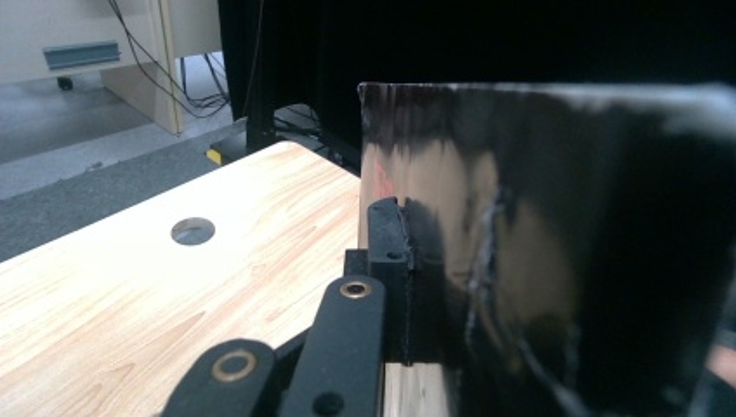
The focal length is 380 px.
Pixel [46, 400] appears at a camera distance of 29.4 centimeters.
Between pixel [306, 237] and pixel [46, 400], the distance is 28.1 centimeters.
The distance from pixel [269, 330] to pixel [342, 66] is 135.3 centimeters.
